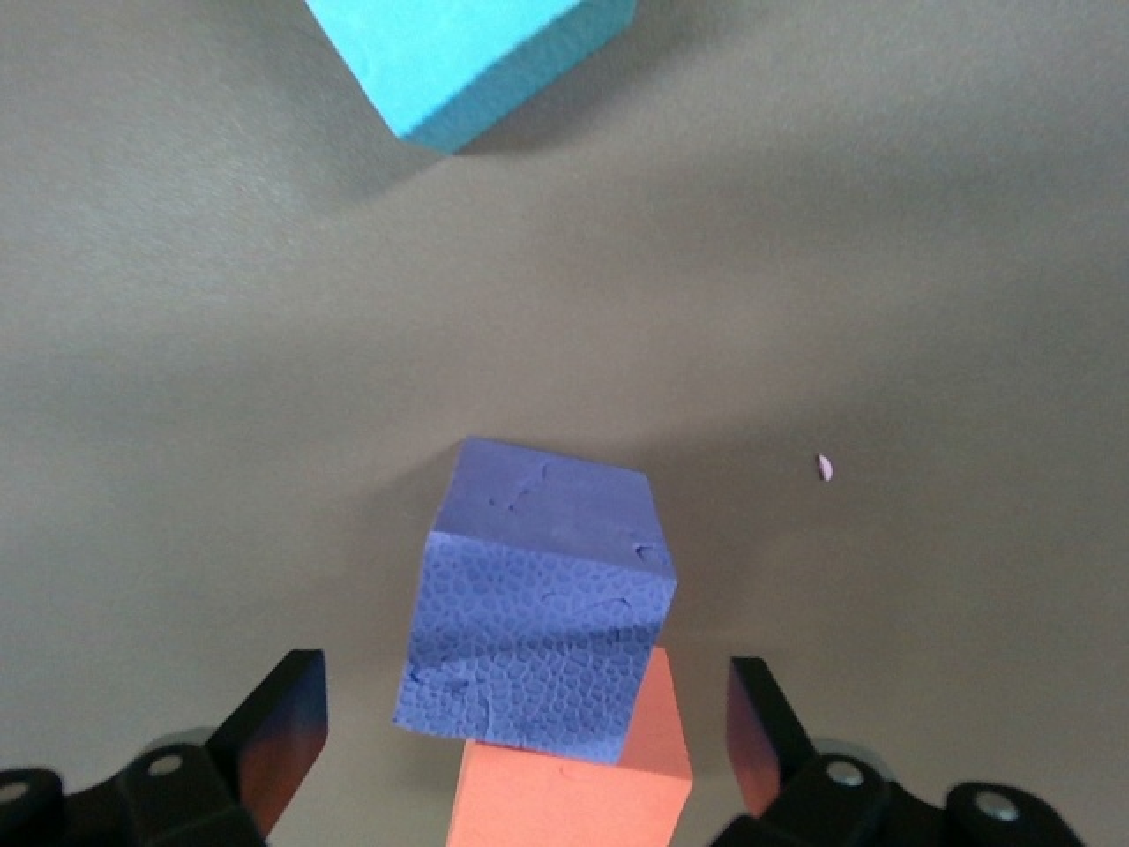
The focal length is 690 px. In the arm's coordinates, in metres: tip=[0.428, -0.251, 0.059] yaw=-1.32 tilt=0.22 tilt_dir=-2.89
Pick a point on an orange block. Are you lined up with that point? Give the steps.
Orange block: pixel (574, 787)
Where the gripper would land: (528, 676)
Gap right in the picture: about 0.010 m
Gap up in the picture: about -0.040 m
Picture right, in the arm's axes = (cos(yaw), sin(yaw)) = (cos(-1.32), sin(-1.32)) = (0.248, -0.969)
Picture up, in the arm's axes = (-sin(yaw), cos(yaw)) = (0.969, 0.248)
Move = gap right * picture right + gap up * picture up = 0.010 * (0.248, -0.969) + (-0.040) * (0.969, 0.248) = (-0.036, -0.020) m
New position = tip + move = (0.428, -0.251) + (-0.036, -0.020) = (0.392, -0.271) m
Length of the move = sqrt((-0.036)^2 + (-0.020)^2) = 0.041 m
Lined up (within 0.02 m)? 0.041 >= 0.02, so no
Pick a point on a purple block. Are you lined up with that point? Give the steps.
Purple block: pixel (537, 609)
Where the gripper would land: (528, 676)
Gap right in the picture: about 0.003 m
Gap up in the picture: about 0.019 m
Picture right, in the arm's axes = (cos(yaw), sin(yaw)) = (cos(-1.32), sin(-1.32)) = (0.248, -0.969)
Picture up, in the arm's axes = (-sin(yaw), cos(yaw)) = (0.969, 0.248)
Move = gap right * picture right + gap up * picture up = 0.003 * (0.248, -0.969) + 0.019 * (0.969, 0.248) = (0.019, 0.002) m
New position = tip + move = (0.428, -0.251) + (0.019, 0.002) = (0.447, -0.249) m
Length of the move = sqrt(0.019^2 + 0.002^2) = 0.019 m
Lined up (within 0.02 m)? 0.019 < 0.02, so yes
